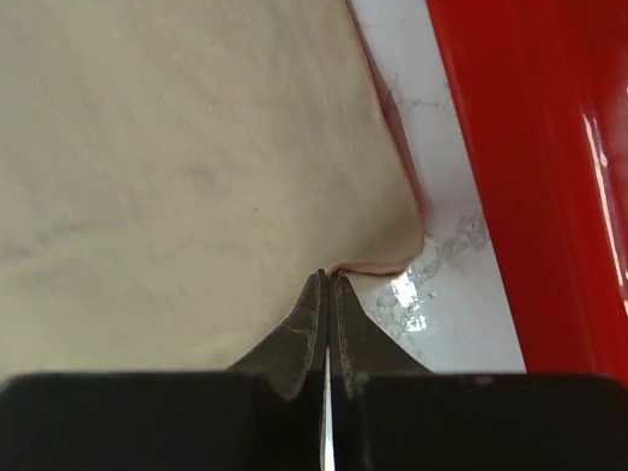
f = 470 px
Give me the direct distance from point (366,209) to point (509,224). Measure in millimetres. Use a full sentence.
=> The estimated distance from point (509,224) to point (366,209) is 53 mm.
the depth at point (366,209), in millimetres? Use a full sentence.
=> The distance from the camera to point (366,209) is 180 mm.
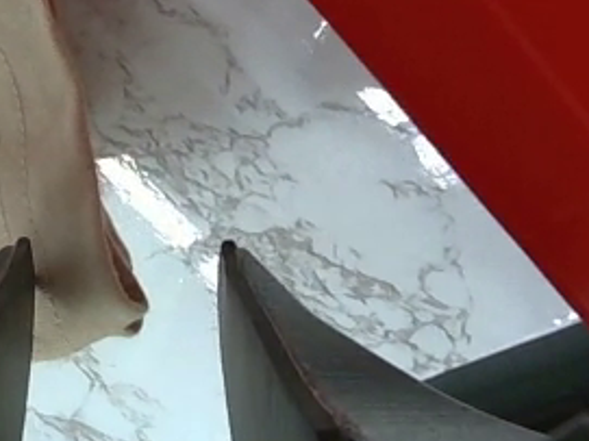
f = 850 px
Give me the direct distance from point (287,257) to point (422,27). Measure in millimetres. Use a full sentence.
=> The estimated distance from point (422,27) to point (287,257) is 125 mm.
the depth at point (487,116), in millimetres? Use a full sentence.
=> The distance from the camera to point (487,116) is 80 mm.
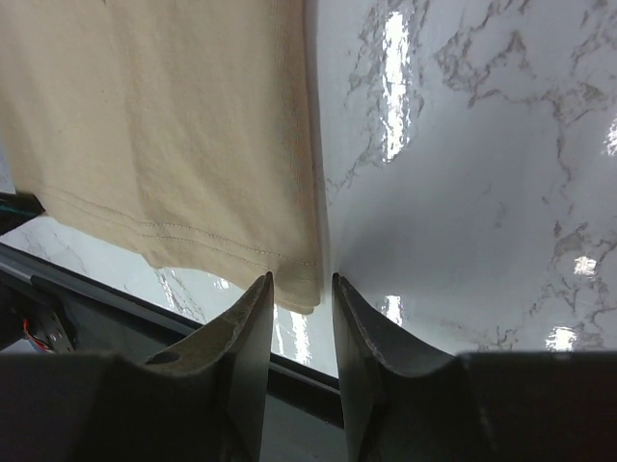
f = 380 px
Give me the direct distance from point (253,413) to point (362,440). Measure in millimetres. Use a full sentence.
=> The estimated distance from point (362,440) to point (253,413) is 31 mm.
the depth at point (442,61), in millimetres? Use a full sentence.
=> The distance from the camera to point (442,61) is 97 mm.
